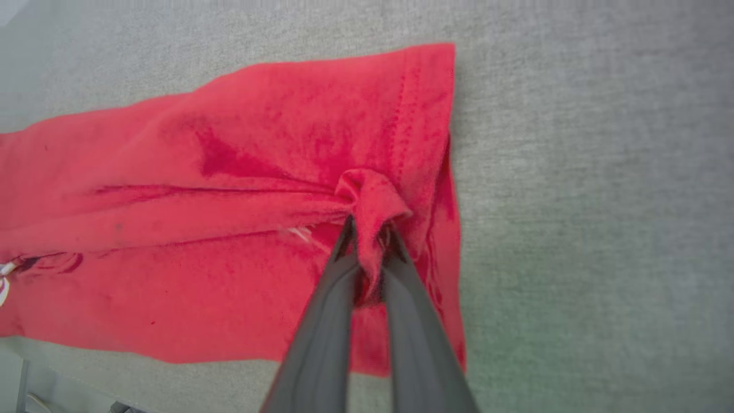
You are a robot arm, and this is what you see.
Find the depth of the surface at (x=666, y=46). Use centimeters.
Its depth is about 8.7 centimeters.
is the surface at (x=675, y=177) closer than 13 centimeters to the camera
Return a boolean.
true
Estimate the distance between the camera and the surface at (x=386, y=82). Use centimeters.
Estimated at 10.2 centimeters.
Checking: how far is the surface at (x=644, y=380) from my camera right now (centimeters)?
That's 7.9 centimeters.
How far is the surface at (x=313, y=171) from where the picture was taken (centimeters)?
Roughly 11.4 centimeters.
